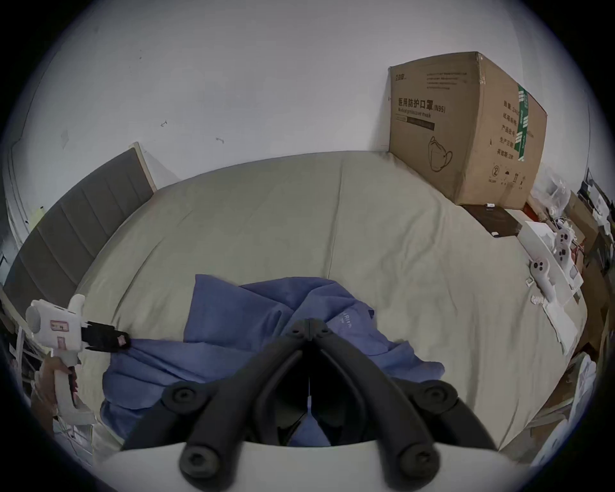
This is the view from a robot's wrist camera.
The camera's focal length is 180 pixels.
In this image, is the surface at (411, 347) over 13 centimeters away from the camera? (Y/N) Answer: Y
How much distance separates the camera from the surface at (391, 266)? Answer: roughly 29.7 centimeters
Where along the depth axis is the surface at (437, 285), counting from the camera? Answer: roughly 25.5 centimeters
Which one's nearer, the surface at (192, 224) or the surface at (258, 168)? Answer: the surface at (192, 224)
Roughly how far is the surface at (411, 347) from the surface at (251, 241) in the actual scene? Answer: roughly 35.3 centimeters
